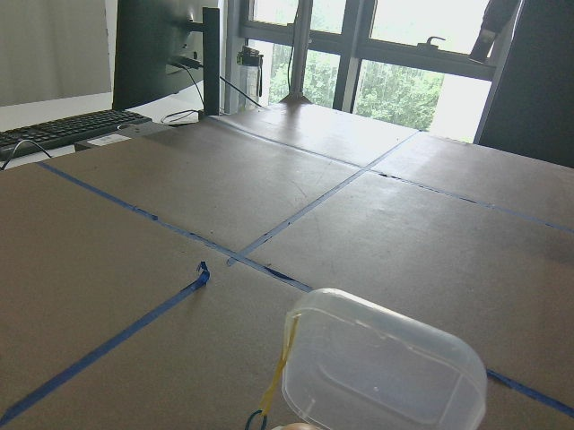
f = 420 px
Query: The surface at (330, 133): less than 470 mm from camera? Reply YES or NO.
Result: NO
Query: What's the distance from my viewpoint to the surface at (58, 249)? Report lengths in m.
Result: 0.468 m
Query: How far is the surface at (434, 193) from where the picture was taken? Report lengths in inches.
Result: 29.1 in
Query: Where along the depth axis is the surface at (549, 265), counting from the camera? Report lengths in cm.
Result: 55.3 cm
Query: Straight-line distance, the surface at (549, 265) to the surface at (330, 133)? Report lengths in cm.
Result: 58.5 cm
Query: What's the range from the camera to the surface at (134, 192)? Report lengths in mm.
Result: 618 mm
